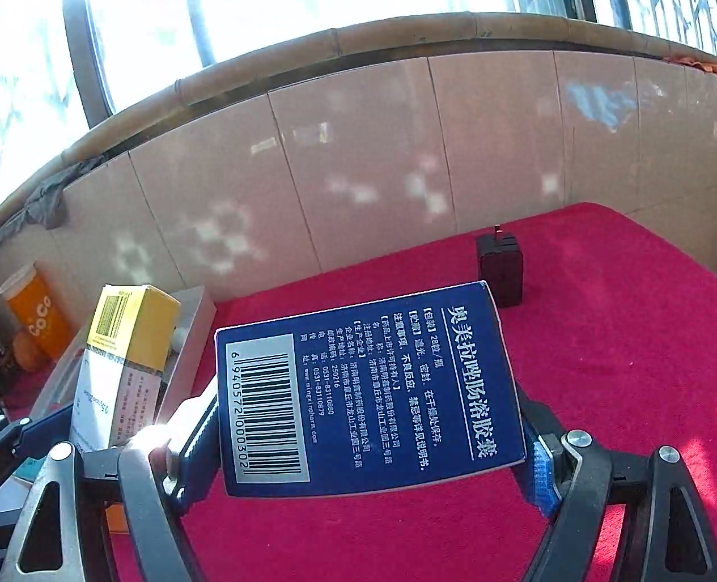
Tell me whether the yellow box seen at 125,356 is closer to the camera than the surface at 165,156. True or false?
true
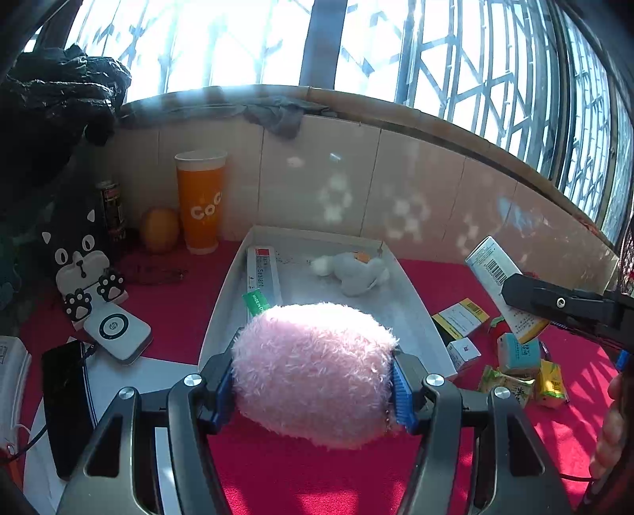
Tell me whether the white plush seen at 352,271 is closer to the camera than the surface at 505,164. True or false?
true
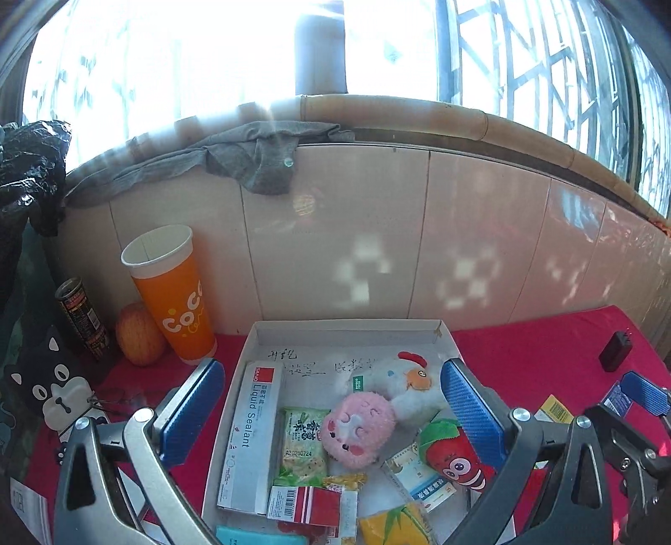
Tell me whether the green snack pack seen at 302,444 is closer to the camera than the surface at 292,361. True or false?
true
